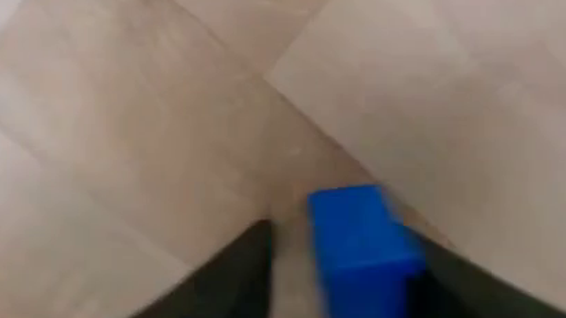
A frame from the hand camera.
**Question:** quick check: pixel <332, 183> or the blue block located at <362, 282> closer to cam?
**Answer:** The blue block located at <362, 282> is closer.

